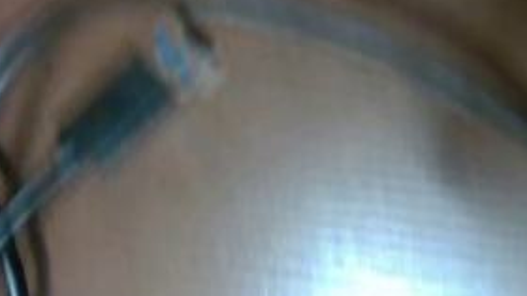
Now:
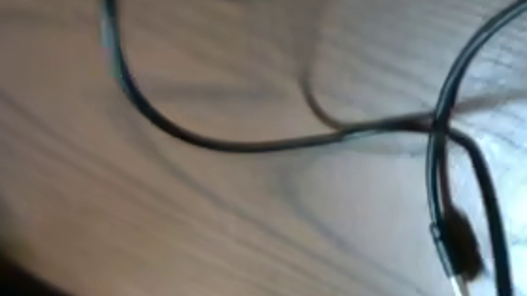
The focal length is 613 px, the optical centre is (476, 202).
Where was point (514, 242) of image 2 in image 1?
out of view
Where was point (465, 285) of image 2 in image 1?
out of view
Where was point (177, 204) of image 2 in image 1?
out of view
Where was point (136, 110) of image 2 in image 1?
out of view
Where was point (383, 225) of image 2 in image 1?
out of view
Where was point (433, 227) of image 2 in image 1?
out of view
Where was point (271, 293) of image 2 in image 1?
out of view
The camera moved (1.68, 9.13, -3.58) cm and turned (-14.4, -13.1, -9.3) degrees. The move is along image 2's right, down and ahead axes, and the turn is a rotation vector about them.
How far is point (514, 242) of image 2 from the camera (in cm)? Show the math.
Same point in image 1: out of view, so can't triangulate
Depth by eye ≈ 25.4 cm
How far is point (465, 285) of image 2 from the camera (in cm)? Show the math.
Same point in image 1: out of view, so can't triangulate
Depth by eye ≈ 27.3 cm
